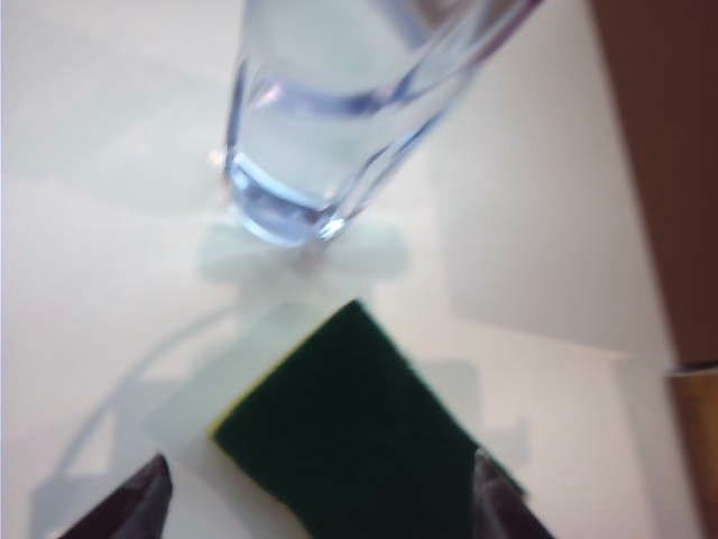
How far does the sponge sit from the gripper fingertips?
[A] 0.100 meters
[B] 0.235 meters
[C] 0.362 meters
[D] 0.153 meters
[A] 0.100 meters
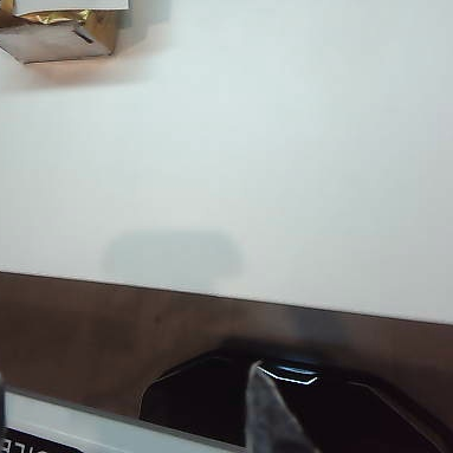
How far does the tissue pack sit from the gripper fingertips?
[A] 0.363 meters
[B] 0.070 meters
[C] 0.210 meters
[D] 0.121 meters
[A] 0.363 meters
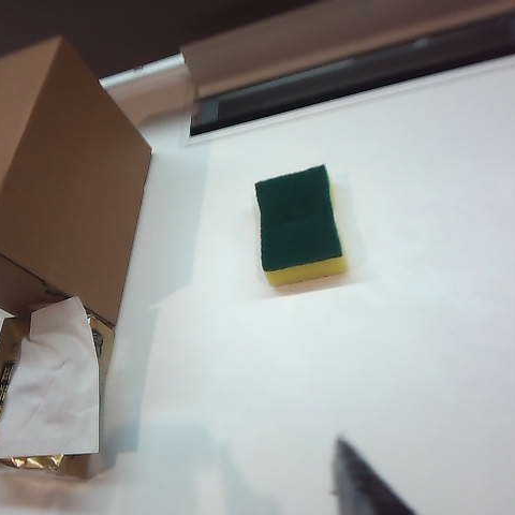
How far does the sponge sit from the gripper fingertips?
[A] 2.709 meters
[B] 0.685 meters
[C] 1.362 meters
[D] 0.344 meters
[D] 0.344 meters
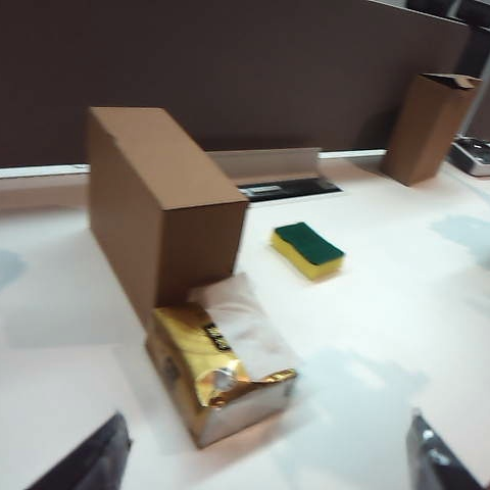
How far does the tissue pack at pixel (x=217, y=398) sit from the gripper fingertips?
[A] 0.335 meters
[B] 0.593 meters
[A] 0.335 meters
